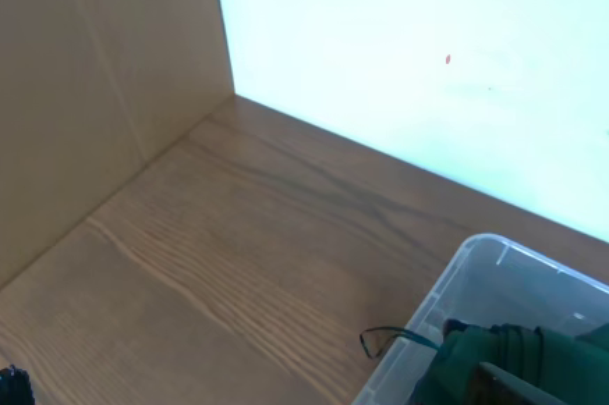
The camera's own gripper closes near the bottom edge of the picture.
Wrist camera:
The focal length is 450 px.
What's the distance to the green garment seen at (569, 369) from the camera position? It's 30.4 centimetres away.
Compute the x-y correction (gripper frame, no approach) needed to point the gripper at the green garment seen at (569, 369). Go 22.5 centimetres right and 14.6 centimetres down.
